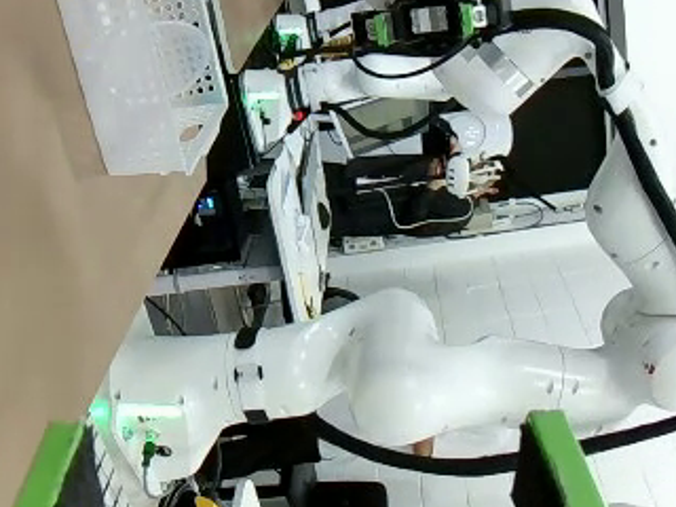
> Identify whichever of the spot at pixel 24,144 and the spot at pixel 159,125 lies farther from the camera.
the spot at pixel 159,125
> what's the real distance the spot at pixel 613,476 to the spot at pixel 100,423
284.1 centimeters
> Tell me how far into the scene the spot at pixel 100,423 sits, measured from the camera.
82.5 centimeters
> Would you say the spot at pixel 613,476 lies more than 170 centimeters from where the camera is? (Y/N)
Y
